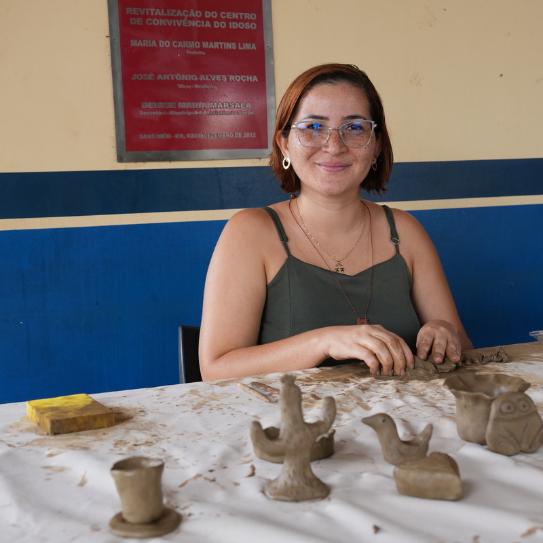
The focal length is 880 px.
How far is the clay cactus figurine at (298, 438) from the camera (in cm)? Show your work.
Edges: (293, 375), (283, 500)
Physical span ≈ 11.6 cm
Apparent span = √((293 − 283)² + (500 − 375)²) = 125 px
Depth = focal length × physical span / apparent span = 880 × 11.6 / 125 = 81.7 cm
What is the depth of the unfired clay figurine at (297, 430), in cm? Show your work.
Edges: (292, 376), (282, 501)
Physical span ≈ 11.6 cm
Apparent span = √((292 − 282)² + (501 − 376)²) = 125 px
Depth = focal length × physical span / apparent span = 880 × 11.6 / 125 = 81.7 cm
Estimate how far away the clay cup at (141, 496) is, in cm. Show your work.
Edges: (145, 457), (145, 537)
Physical span ≈ 6.9 cm
Apparent span = 537 − 457 = 80 px
Depth = focal length × physical span / apparent span = 880 × 6.9 / 80 = 75.9 cm
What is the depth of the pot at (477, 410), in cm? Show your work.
Edges: (443, 384), (530, 384)
Physical span ≈ 9.6 cm
Apparent span = 530 − 443 = 87 px
Depth = focal length × physical span / apparent span = 880 × 9.6 / 87 = 97.1 cm
